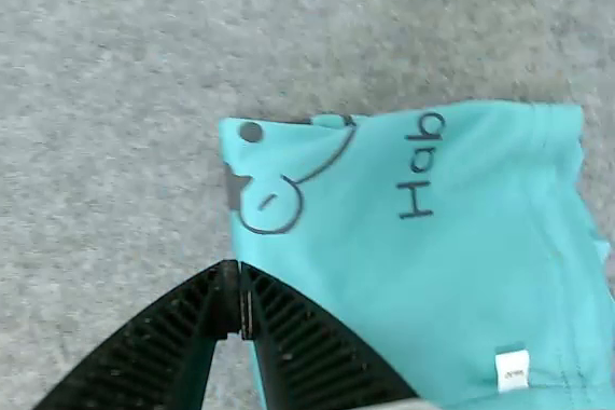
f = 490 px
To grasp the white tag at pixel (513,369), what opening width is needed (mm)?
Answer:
14 mm.
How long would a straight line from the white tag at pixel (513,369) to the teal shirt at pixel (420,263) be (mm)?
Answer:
62 mm.
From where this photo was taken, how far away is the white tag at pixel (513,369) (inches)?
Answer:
8.4 in.
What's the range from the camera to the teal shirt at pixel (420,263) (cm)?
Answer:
20.8 cm.
